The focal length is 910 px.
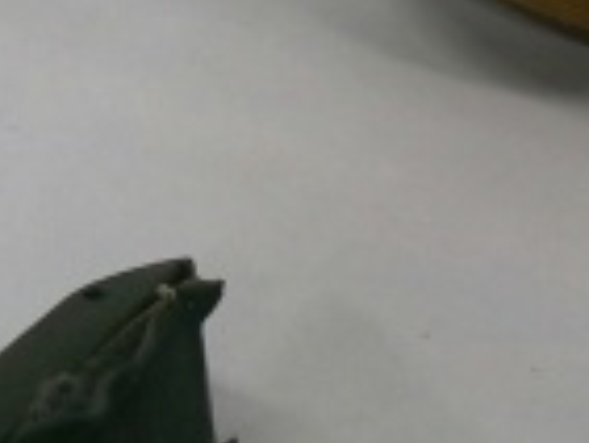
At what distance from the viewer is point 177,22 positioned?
0.144 metres

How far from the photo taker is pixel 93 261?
123 millimetres

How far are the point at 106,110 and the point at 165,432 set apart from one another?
0.218 ft

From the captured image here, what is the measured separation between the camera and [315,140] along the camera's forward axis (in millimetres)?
127

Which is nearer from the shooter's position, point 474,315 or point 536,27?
point 474,315

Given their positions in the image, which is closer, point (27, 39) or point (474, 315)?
point (474, 315)

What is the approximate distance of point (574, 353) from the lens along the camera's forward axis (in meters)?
0.102

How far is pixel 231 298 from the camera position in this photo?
11.6cm

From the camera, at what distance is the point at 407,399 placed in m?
0.104

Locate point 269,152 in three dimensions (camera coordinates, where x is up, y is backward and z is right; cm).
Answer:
(0.9, -12.7, -0.3)

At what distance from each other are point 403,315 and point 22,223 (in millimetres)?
52

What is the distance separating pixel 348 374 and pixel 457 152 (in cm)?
3.4

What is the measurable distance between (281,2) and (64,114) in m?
0.035

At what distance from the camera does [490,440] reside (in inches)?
3.89

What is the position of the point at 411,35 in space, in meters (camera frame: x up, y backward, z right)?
(0.027, -0.135, 0.018)

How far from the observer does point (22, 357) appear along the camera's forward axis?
75 mm

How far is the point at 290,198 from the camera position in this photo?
123 millimetres

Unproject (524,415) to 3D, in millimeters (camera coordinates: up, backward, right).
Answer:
(-22, -99, 26)

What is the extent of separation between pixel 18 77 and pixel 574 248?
84mm
